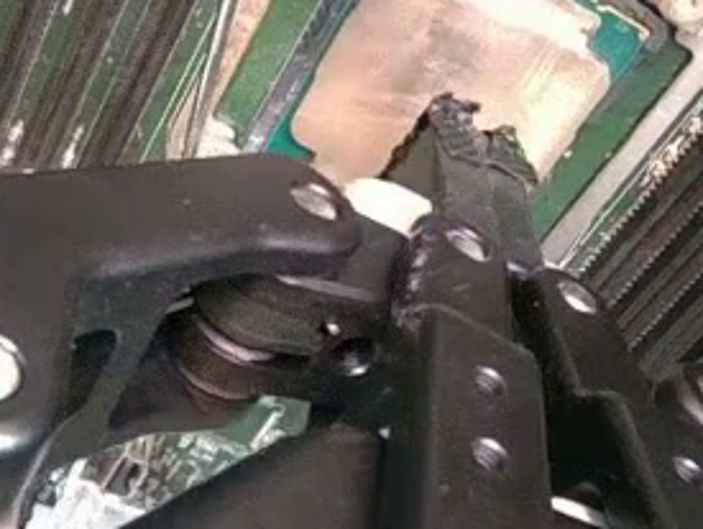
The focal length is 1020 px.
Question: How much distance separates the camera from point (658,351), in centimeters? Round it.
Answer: ~20 centimeters.

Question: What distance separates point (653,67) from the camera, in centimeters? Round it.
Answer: ~17 centimeters.

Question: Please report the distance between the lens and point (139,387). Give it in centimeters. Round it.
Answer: ~11 centimeters.

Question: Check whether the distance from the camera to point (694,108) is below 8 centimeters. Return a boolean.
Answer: False

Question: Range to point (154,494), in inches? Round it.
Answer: ~9 inches.

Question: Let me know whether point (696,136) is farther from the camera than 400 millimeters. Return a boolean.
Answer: False

